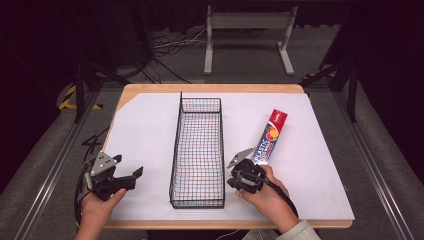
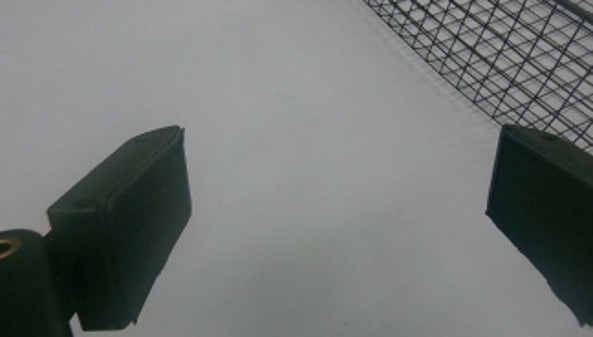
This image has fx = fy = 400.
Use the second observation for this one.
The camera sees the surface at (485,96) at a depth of 225 mm.
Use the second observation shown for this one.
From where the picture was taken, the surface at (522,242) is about 92 mm away.
